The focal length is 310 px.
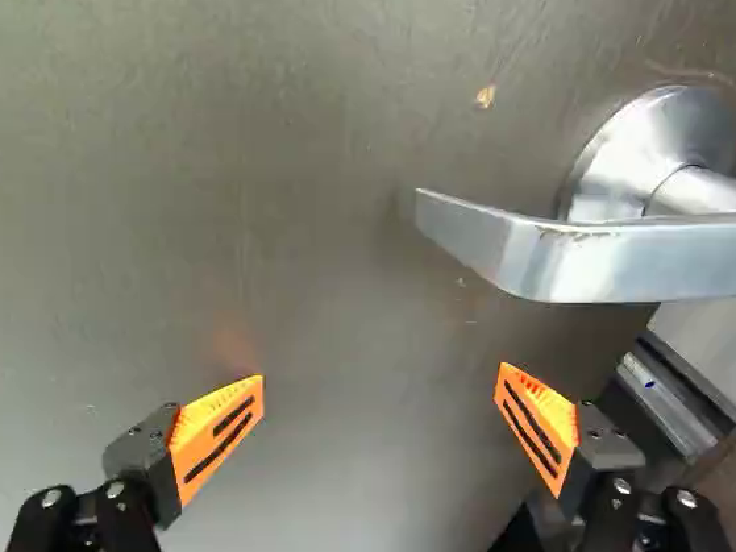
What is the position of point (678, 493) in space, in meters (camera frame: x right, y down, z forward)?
(0.105, 0.073, 0.095)

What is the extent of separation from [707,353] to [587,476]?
546 millimetres

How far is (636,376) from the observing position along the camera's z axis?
0.50 m

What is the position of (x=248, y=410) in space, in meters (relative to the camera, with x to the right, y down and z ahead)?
(-0.068, 0.076, 0.172)

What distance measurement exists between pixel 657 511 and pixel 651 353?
0.59 meters

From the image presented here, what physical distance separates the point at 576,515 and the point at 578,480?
1.4 centimetres

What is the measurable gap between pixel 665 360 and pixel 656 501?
566 mm

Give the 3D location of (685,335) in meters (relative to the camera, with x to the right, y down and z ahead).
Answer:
(0.500, 0.093, 0.473)

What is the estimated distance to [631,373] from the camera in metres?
0.51

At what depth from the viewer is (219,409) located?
5.44 inches

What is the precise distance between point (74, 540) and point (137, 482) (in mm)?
22

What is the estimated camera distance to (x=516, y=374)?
0.16 meters

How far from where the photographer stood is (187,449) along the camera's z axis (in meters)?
0.11

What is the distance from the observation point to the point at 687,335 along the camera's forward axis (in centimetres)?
46.9

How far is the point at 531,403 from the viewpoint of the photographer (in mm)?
138

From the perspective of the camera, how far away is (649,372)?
499 mm

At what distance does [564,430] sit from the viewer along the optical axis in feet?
0.39
